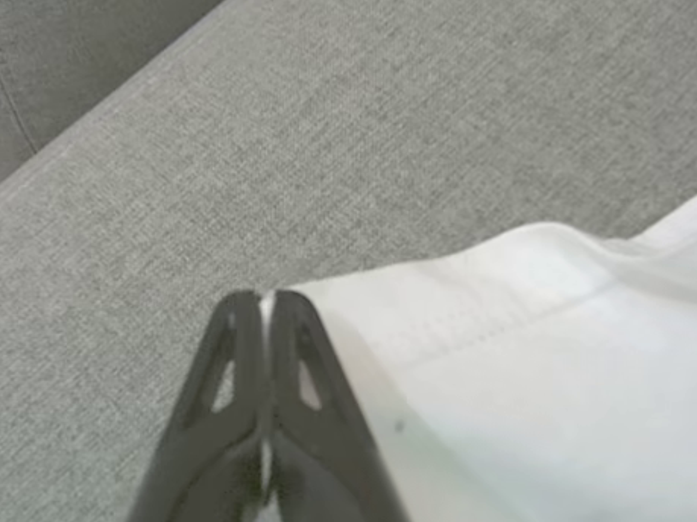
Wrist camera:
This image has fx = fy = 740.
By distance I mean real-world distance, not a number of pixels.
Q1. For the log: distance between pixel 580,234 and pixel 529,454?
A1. Roughly 4.7cm in a straight line.

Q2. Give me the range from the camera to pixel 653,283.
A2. Maybe 15.4cm.

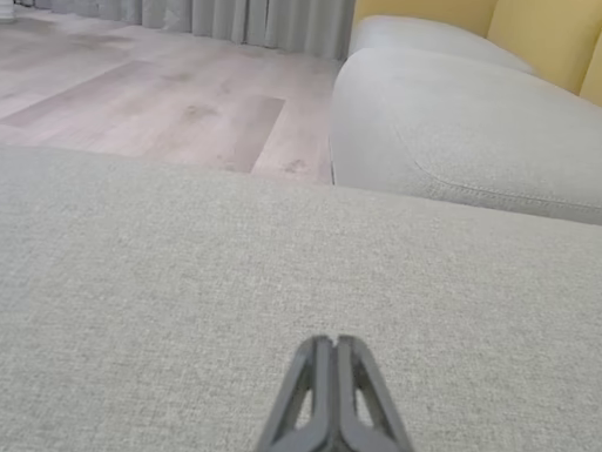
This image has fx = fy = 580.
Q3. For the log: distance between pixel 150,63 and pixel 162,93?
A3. Roughly 52.5cm in a straight line.

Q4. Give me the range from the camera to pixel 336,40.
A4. Maybe 364.6cm.

